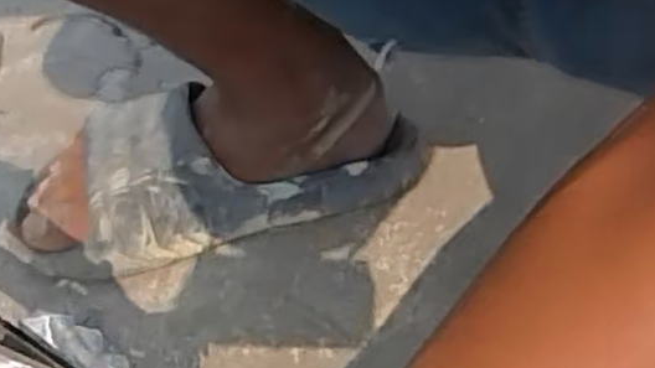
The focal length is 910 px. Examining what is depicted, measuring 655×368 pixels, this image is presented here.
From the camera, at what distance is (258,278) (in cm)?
54.7

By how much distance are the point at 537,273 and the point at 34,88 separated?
0.507 metres

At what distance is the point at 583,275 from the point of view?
0.256 meters

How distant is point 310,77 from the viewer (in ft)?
1.741

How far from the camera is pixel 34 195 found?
552 mm

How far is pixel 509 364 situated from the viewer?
0.826ft

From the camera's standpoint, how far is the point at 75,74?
2.264 feet

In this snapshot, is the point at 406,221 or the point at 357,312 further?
the point at 406,221

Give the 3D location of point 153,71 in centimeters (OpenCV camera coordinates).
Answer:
(-13.7, -8.9, 71.1)

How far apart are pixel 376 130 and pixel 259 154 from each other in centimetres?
9.4

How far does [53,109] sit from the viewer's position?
0.657 meters

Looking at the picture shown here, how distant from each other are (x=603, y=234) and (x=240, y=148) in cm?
29.7

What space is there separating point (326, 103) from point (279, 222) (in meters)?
0.080

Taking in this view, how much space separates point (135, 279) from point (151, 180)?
0.060 m

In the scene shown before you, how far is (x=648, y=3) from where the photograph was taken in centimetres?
39.7

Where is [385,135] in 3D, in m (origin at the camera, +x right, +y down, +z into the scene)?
(0.036, -0.031, 0.596)

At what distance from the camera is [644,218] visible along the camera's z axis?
0.257m

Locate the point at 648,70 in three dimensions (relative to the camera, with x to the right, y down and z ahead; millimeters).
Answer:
(141, -50, 426)

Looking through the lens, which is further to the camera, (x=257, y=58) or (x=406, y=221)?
(x=406, y=221)

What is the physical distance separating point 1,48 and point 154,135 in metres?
0.246
